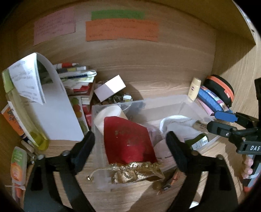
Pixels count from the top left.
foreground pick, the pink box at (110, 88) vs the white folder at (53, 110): white folder
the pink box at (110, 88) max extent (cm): 7.0
